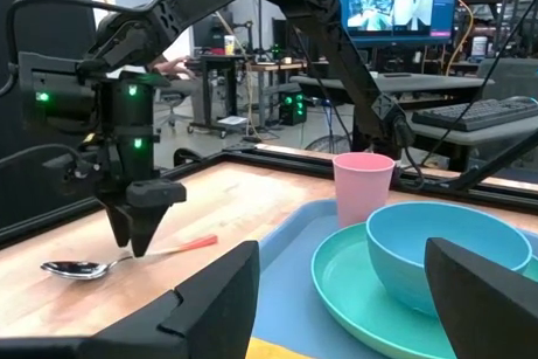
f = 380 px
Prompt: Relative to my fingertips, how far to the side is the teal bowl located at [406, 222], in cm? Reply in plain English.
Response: 10.6 cm right, roughly.

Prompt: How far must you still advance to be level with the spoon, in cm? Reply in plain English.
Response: That'd be 26.8 cm.

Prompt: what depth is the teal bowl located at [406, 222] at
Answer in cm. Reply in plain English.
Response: It's roughly 43.4 cm from the lens.

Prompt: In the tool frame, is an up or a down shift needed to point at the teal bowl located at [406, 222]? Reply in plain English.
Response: To aim directly at the teal bowl located at [406, 222], the end effector must shift, in its own frame, down.

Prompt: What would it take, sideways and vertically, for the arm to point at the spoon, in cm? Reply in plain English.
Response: 26.5 cm left and 17.9 cm down to line up with the spoon.

